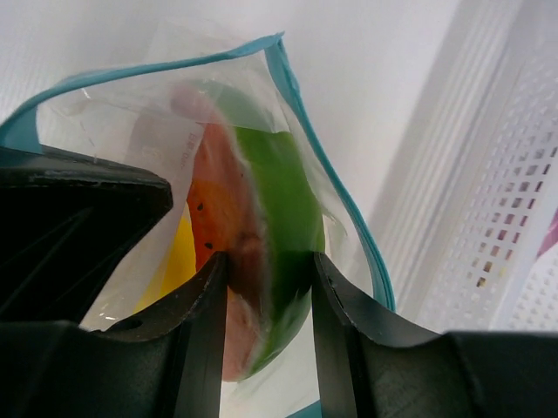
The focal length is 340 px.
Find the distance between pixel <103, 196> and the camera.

4in

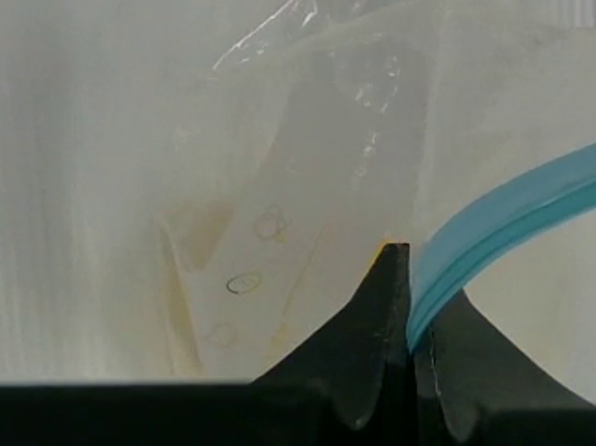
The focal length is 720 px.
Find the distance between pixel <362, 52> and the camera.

11in

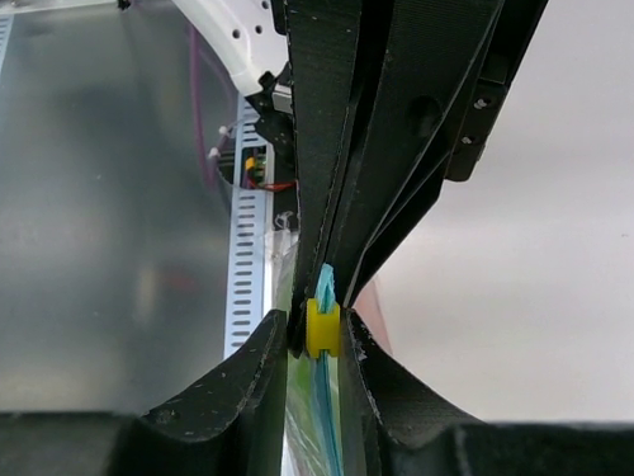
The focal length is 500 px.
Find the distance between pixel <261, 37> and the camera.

16in

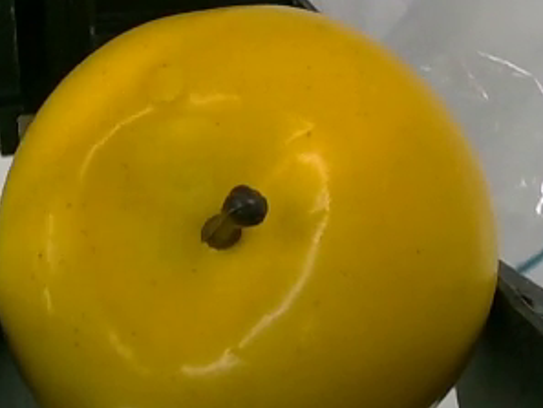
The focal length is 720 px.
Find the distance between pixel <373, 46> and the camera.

4in

